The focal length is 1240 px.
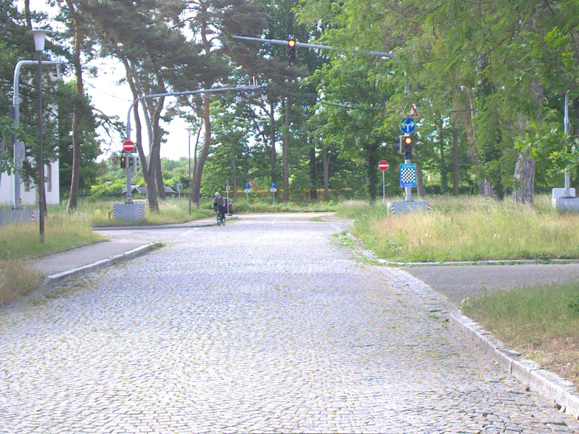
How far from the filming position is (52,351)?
40.1ft

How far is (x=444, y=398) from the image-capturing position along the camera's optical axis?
8.99 meters

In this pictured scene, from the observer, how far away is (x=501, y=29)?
51.5 ft

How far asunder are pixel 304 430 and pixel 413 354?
13.2 ft

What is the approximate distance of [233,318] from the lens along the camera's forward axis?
586 inches

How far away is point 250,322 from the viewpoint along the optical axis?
14460mm

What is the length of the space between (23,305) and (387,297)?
5350 mm

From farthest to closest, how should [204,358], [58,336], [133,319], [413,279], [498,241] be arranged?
1. [498,241]
2. [413,279]
3. [133,319]
4. [58,336]
5. [204,358]

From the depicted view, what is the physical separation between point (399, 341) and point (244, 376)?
117 inches

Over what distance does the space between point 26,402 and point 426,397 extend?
9.58 feet

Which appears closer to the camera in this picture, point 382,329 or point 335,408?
point 335,408

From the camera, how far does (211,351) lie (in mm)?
11991

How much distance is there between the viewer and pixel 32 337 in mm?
13509

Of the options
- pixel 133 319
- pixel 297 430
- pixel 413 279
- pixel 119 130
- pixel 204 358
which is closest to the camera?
pixel 297 430

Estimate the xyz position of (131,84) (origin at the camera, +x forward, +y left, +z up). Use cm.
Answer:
(6315, 805, 671)

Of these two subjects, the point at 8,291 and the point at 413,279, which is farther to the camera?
the point at 413,279

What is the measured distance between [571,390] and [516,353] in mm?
2413

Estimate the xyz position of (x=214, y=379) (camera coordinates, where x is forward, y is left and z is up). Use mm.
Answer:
(10039, 611, -1308)

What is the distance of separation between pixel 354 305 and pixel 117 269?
10.6m

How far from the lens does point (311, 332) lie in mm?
13506

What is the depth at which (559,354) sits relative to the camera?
35.9 ft

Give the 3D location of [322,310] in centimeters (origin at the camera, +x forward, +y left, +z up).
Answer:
(1595, -43, -119)
